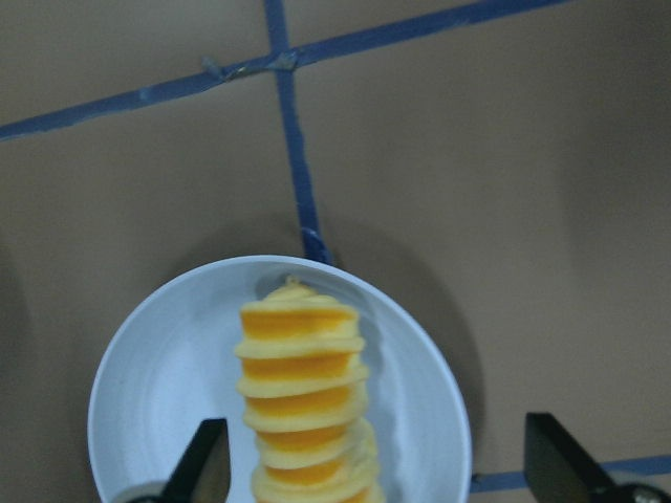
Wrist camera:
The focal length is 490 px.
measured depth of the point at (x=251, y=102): 257 mm
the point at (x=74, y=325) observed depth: 285 mm
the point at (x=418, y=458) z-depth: 256 mm
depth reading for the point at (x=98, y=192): 274 mm
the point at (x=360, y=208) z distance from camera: 254 mm
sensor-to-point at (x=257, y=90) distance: 255 mm
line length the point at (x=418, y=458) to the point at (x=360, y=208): 135 mm
